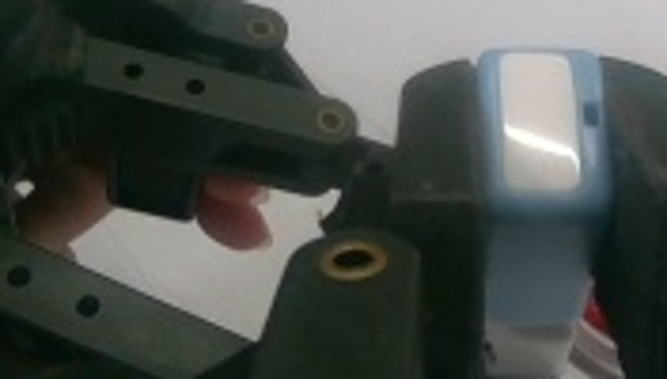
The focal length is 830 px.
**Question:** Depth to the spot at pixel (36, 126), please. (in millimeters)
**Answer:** Looks like 137 millimeters.

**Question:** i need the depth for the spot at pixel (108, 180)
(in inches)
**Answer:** The spot at pixel (108, 180) sits about 6.6 inches away.

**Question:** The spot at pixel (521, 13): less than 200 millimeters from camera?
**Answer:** No.

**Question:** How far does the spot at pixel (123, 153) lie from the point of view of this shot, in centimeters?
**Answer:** The depth is 15.1 centimeters.

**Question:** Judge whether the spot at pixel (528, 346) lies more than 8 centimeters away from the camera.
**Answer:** Yes.

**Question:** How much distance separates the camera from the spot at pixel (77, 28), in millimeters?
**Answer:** Close to 135 millimeters.

